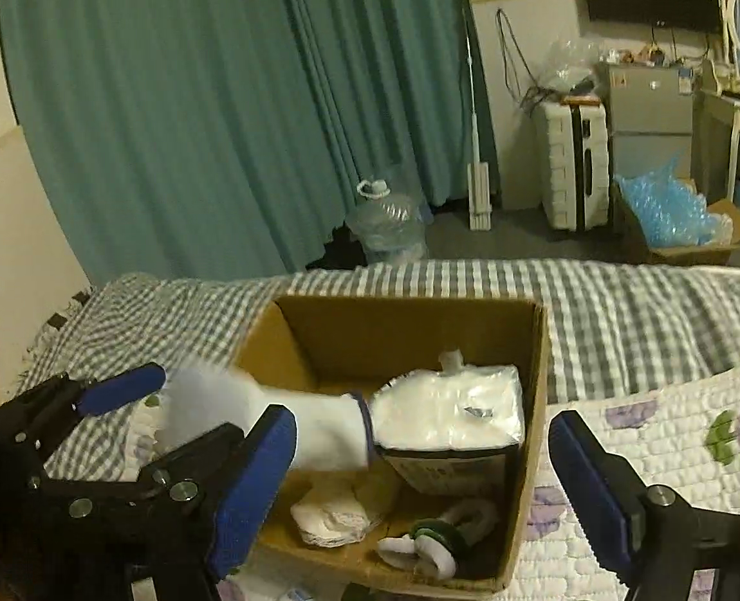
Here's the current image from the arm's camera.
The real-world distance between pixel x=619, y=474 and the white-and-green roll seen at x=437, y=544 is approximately 0.176 m.
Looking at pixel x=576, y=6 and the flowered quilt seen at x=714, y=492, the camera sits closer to the flowered quilt seen at x=714, y=492.
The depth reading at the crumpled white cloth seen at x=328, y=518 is 0.248 m.
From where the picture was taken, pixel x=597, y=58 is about 1.342 m away.
